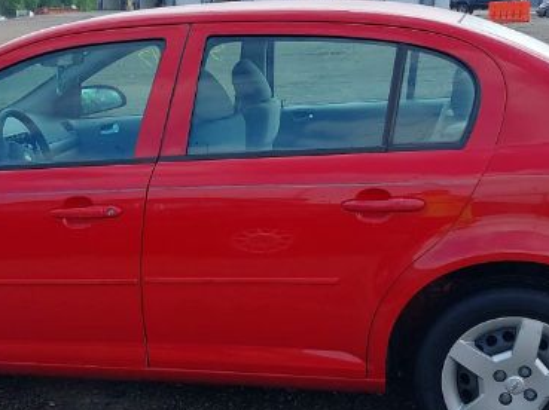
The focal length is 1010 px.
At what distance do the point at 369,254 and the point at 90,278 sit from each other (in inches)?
43.2

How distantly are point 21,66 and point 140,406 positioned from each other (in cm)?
160

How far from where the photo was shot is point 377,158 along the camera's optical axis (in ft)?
12.3

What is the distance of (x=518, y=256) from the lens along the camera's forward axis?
3604mm

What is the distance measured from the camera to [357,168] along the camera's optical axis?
373cm

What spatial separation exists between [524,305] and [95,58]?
196 cm

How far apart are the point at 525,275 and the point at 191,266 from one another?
49.0 inches

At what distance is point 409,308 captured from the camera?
3849 mm

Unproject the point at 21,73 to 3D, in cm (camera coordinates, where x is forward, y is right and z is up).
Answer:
(416, -106, 55)

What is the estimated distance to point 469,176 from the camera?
364cm

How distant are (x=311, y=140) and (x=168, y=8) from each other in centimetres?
95

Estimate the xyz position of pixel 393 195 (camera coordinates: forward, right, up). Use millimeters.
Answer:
(3678, 430, 35)

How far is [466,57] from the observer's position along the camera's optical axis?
12.5 feet

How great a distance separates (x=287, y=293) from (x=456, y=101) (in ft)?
3.13

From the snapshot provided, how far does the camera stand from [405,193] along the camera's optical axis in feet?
12.0

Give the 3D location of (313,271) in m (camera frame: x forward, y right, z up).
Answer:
(3.76, 0.14, -0.25)

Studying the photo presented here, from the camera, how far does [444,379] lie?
12.5 ft

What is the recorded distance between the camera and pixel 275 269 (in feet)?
12.4
